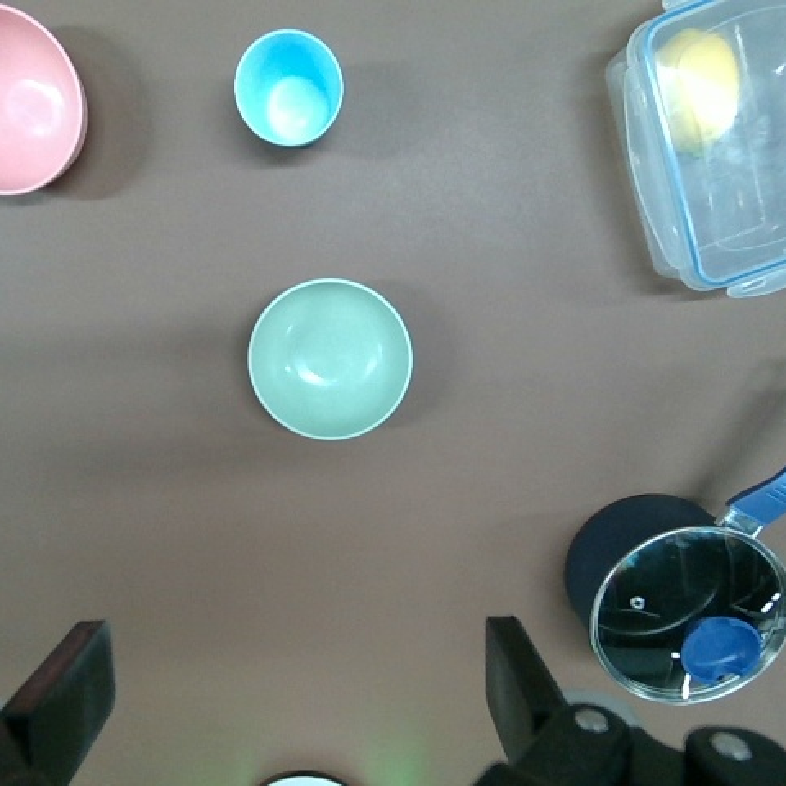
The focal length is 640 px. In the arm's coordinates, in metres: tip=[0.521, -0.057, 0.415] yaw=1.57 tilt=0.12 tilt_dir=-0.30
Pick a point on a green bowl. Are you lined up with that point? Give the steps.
Green bowl: at (329, 347)
Spot straight below the gripper: (342, 356)
Gap right in the image ≈ -0.011 m
Gap up in the image ≈ 0.008 m
Image right, in the arm's axes = (cos(yaw), sin(yaw)) = (cos(1.57), sin(1.57)) = (0.001, 1.000)
Image up, in the arm's axes = (-sin(yaw), cos(yaw)) = (-1.000, 0.001)
Move = gap right · image right + gap up · image up = -0.011 · (0.001, 1.000) + 0.008 · (-1.000, 0.001) = (-0.008, -0.011) m
Goal = tip + move = (0.521, -0.057) + (-0.008, -0.011) = (0.513, -0.068) m
Length of the move = √((-0.008)² + (-0.011)²) = 0.014 m
Lined up (within 0.02 m)? 0.014 < 0.02, so yes
